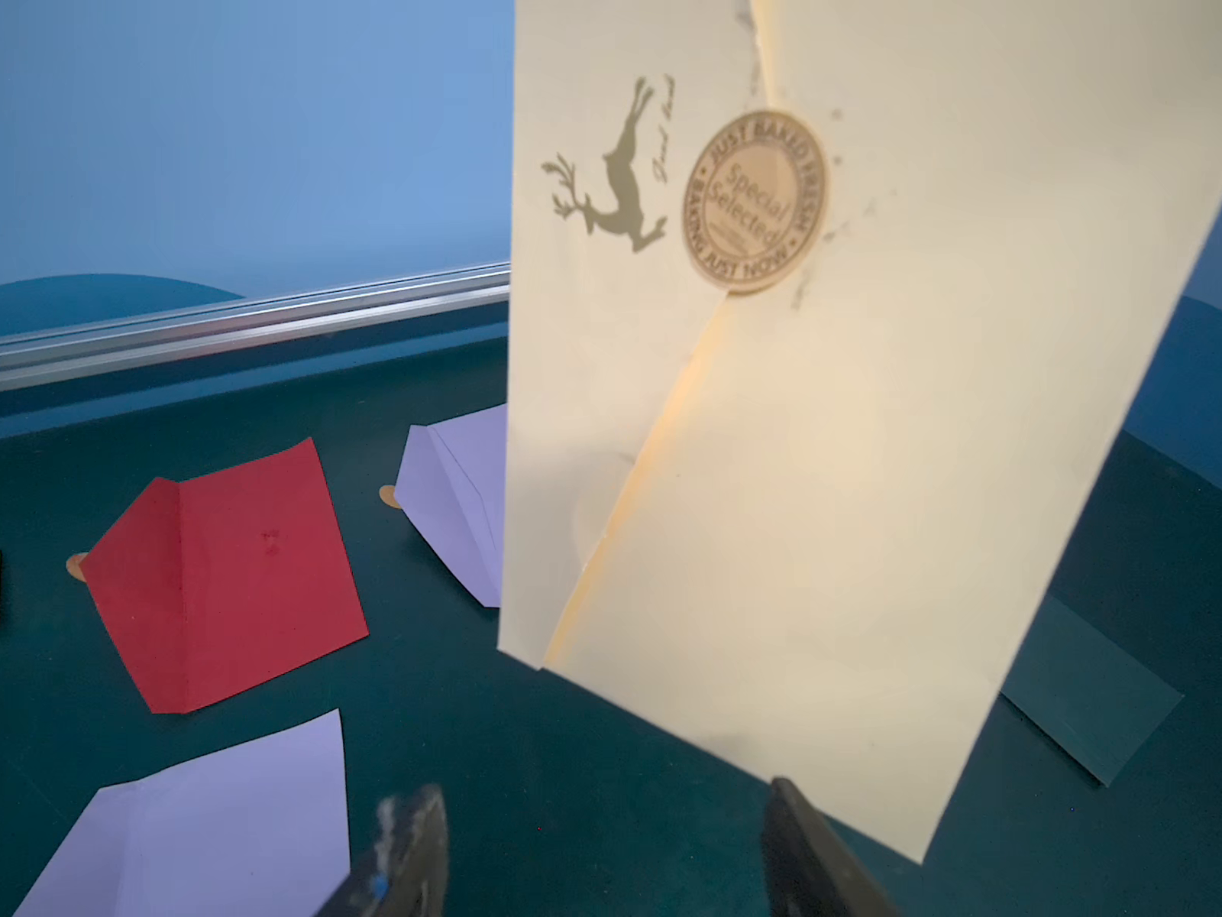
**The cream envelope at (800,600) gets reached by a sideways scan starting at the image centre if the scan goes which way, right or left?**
right

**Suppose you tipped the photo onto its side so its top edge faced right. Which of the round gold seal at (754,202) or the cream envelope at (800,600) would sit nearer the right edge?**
the round gold seal

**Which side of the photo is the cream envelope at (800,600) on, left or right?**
right

